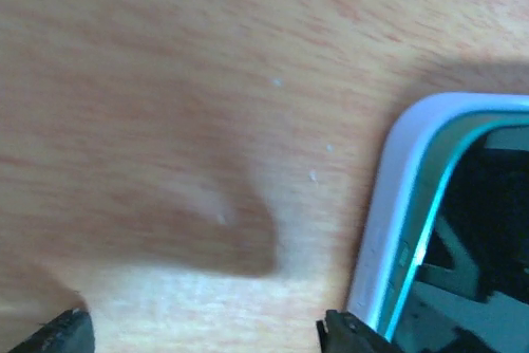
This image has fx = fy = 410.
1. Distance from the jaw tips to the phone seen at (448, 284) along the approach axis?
0.4 in
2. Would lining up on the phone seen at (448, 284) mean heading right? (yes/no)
yes
